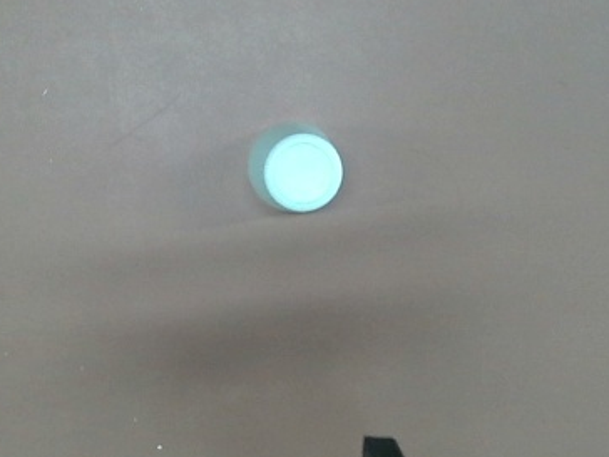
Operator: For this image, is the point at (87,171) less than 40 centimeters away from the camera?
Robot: No.
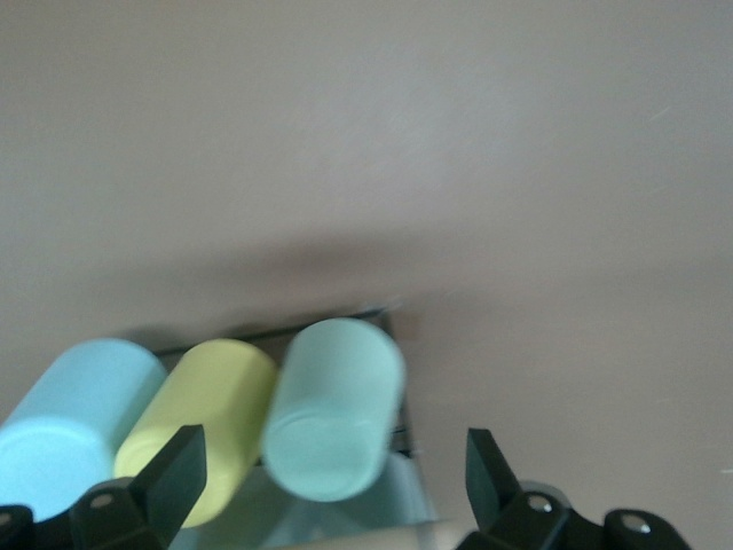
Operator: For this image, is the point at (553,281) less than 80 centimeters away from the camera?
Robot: Yes.
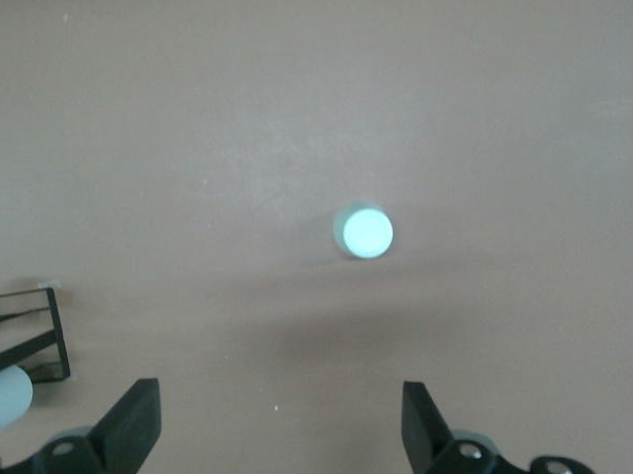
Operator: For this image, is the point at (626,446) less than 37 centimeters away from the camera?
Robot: No.
